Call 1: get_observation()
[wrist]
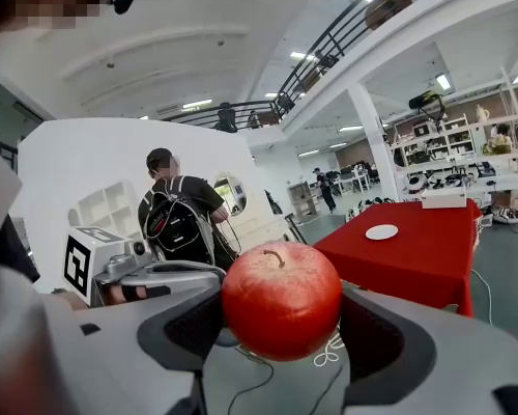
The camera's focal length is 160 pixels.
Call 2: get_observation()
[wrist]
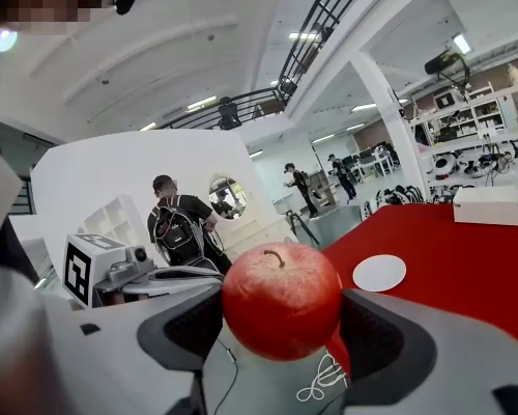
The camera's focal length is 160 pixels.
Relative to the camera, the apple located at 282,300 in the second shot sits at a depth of 9 centimetres.
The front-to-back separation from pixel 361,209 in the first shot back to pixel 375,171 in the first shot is 357 centimetres.
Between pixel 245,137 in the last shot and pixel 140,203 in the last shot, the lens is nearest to pixel 140,203 in the last shot.
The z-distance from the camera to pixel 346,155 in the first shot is 630 centimetres.
